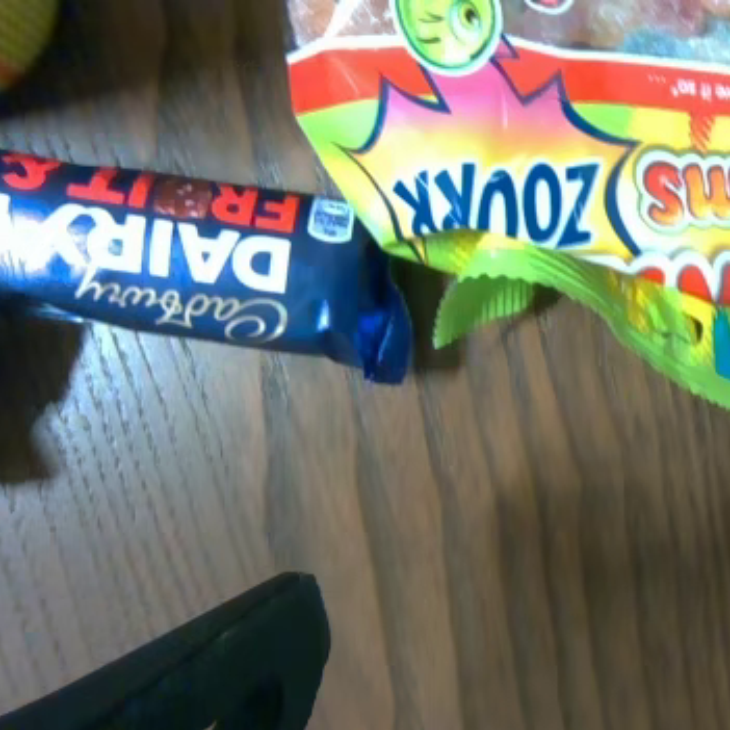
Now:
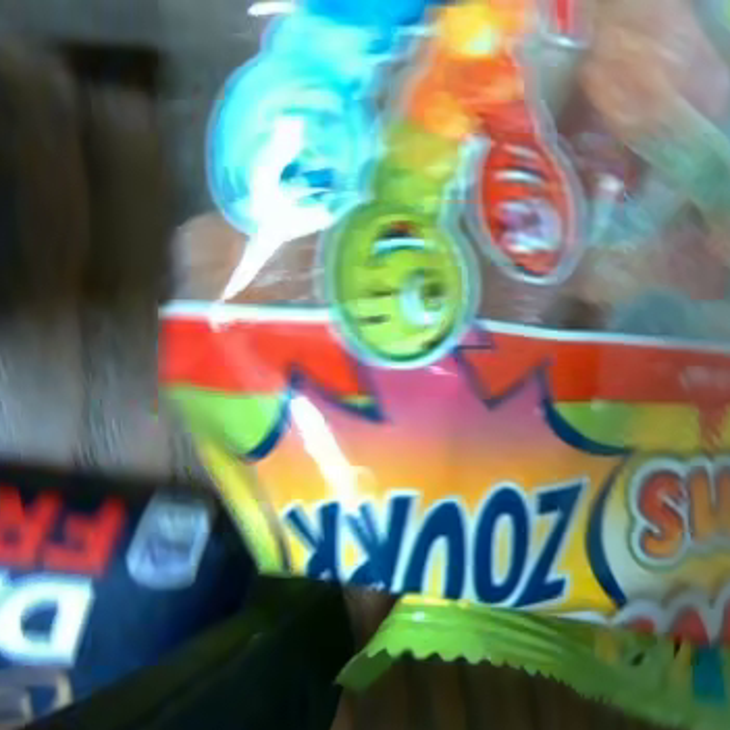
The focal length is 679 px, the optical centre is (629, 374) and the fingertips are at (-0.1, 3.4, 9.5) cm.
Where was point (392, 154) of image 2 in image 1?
out of view
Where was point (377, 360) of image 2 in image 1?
[437, 69]
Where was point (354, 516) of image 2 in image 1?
[438, 179]
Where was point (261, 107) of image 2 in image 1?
out of view
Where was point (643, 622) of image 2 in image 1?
[656, 271]
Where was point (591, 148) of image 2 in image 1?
out of view
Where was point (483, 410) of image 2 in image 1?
[518, 105]
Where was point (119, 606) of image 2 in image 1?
[307, 254]
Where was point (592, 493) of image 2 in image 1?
[607, 171]
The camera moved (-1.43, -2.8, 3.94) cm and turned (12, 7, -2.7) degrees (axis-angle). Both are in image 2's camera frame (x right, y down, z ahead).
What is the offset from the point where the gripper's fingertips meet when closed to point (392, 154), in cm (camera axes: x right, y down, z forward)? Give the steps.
Same point in image 1: out of view, so can't triangulate
Depth by eye ≈ 8.0 cm
Right of the camera = (x − centre x) × depth / focal length = (392 − 629) × 8.0 / 679 = -2.8 cm
Down from the camera = (y − centre y) × depth / focal length = (154 − 374) × 8.0 / 679 = -2.6 cm
Offset = (right, down, depth) − fingertips = (-2.8, -2.6, 8.0) − (-0.1, 3.4, 9.5) = (-2.7, -6.0, -1.5) cm
Between the fingers? no
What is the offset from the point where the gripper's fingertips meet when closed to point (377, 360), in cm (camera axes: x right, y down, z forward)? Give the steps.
Same point in image 1: (437, 69)
Lens distortion: small
With the camera's turn undone = (437, 69) rotated by (-12, -7, 2.7) degrees = (372, 209)
Parallax in y = 209 − 360 = -151 px
Pixels from centre = 209 − 374 = -165 px
Depth = (focal length × move down − pixels from centre × move ahead) / parallax = (679 × (-2.8) − (-165) × 3.94) / (-151) = (-1901.2 − (-650.1)) / (-151) = -1251.1 / (-151) = 8.3 cm
Right of the camera = (x − centre x) × depth / focal length = (377 − 629) × 8.3 / 679 = -3.1 cm
Down from the camera = (y − centre y) × depth / focal length = (360 − 374) × 8.3 / 679 = -0.2 cm
Offset = (right, down, depth) − fingertips = (-3.1, -0.2, 8.3) − (-0.1, 3.4, 9.5) = (-3.0, -3.6, -1.2) cm
Between the fingers? no
